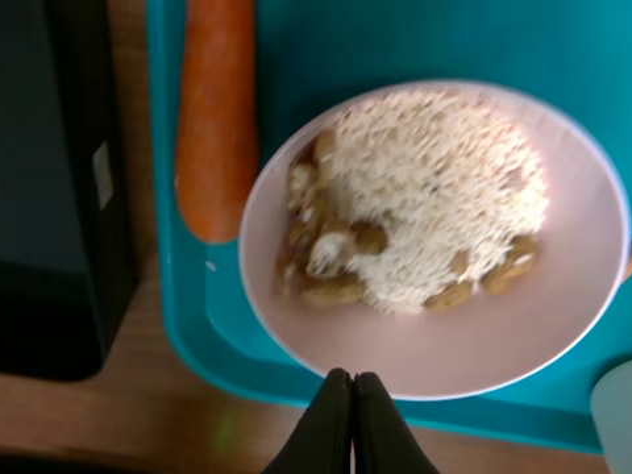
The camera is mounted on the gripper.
- the spot at pixel (562, 325) z-depth: 14.4 cm
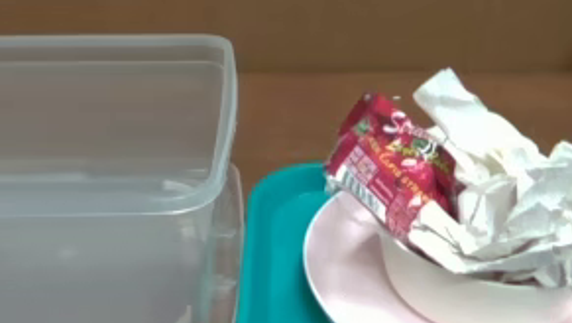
- the spot at pixel (453, 278) z-depth: 28.9 cm
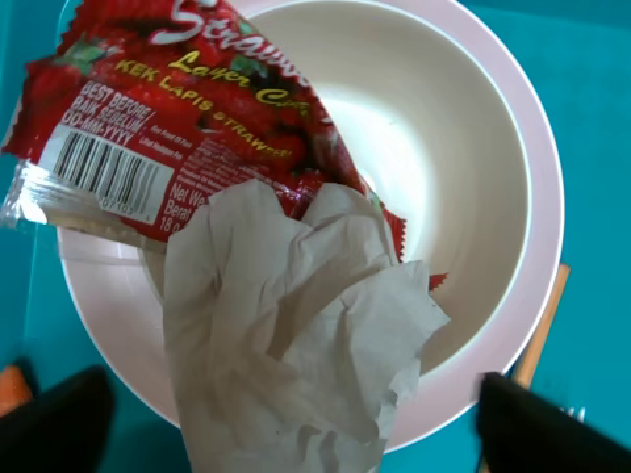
- the spot at pixel (346, 224) z-depth: 11.6 cm
